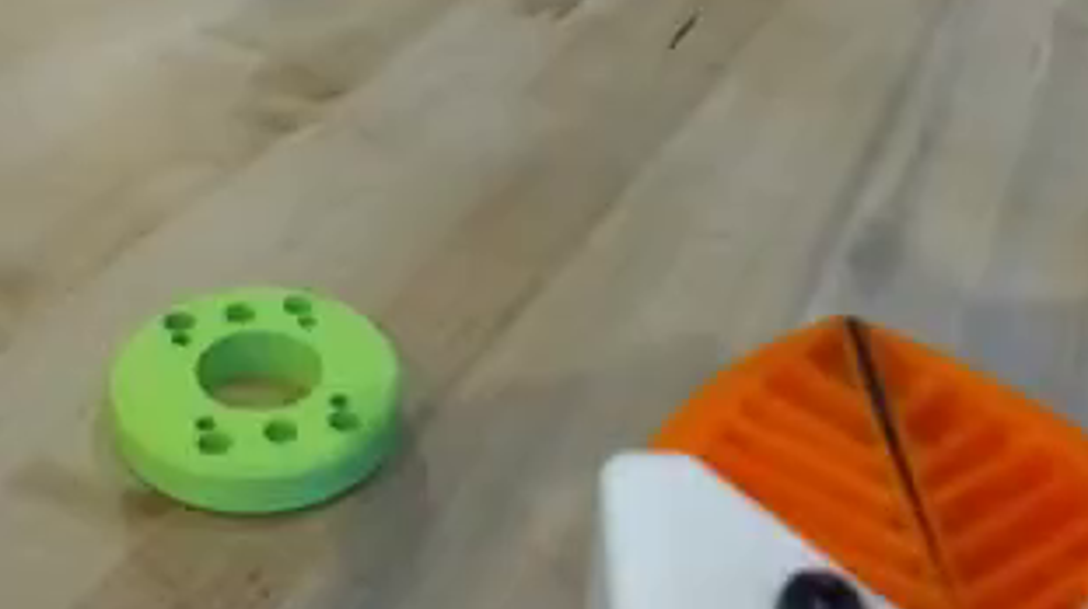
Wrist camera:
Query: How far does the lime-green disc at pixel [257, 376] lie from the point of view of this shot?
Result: approximately 41.4 centimetres
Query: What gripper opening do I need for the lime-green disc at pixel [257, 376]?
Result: approximately 8.4 centimetres
